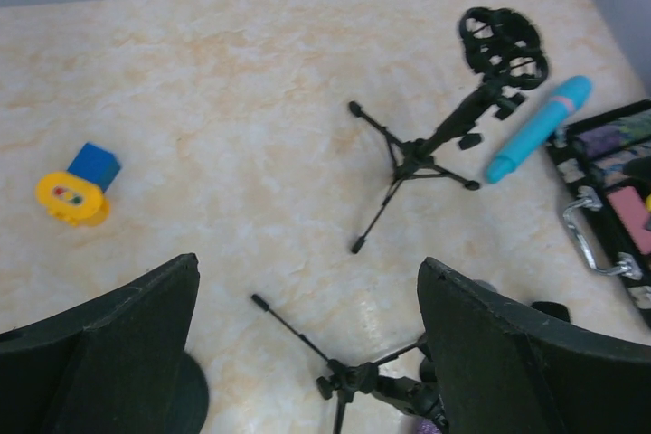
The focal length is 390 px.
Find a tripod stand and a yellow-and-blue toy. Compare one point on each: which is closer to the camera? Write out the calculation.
Tripod stand: at (402, 392), depth ≈ 25.0 cm
Yellow-and-blue toy: at (72, 189), depth ≈ 38.4 cm
Depths: 25.0 < 38.4
Closer: tripod stand
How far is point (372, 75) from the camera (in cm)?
53.8
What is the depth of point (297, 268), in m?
0.437
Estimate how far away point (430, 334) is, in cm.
13.2
